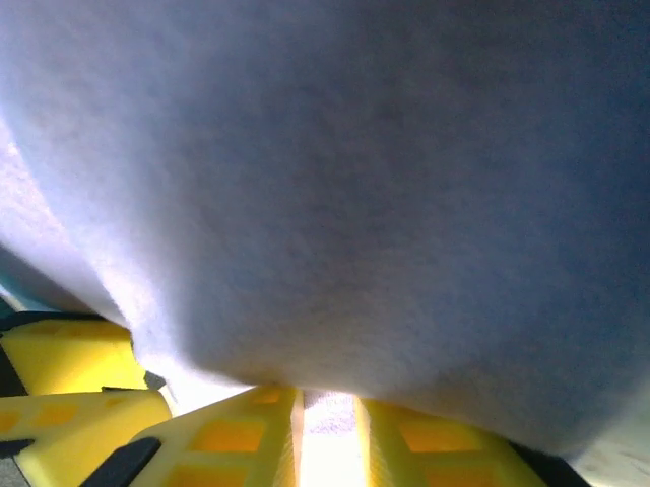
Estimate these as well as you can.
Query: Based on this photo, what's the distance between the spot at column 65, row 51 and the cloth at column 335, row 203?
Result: 5.5 centimetres
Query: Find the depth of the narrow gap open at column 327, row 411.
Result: 10.2 centimetres
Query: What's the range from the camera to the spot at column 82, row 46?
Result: 6.7 centimetres
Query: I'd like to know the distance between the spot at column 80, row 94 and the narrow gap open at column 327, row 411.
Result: 8.9 centimetres
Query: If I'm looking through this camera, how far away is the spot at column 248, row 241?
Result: 7.3 centimetres
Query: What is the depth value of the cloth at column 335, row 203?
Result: 6.3 centimetres
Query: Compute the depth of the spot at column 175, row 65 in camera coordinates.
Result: 6.2 centimetres
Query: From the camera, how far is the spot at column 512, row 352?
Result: 6.3 centimetres
